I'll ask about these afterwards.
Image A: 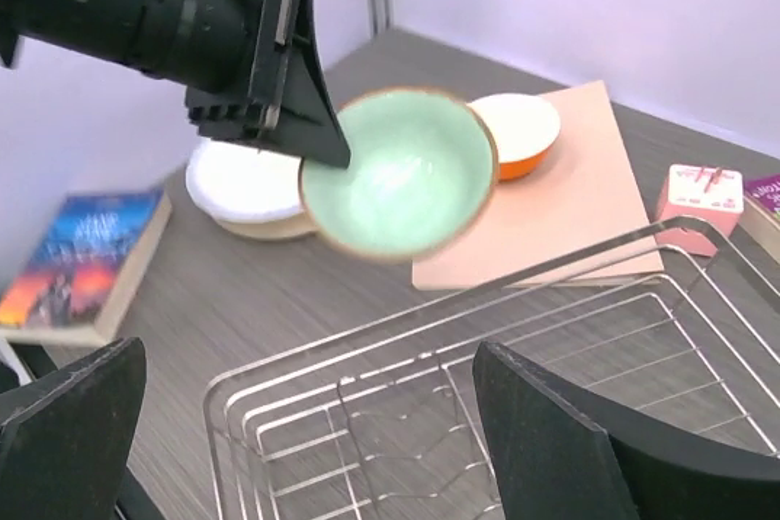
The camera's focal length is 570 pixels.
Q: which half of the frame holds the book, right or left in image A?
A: left
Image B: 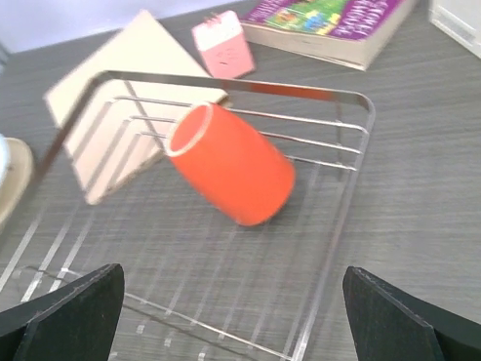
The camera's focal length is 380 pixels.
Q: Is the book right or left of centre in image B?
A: right
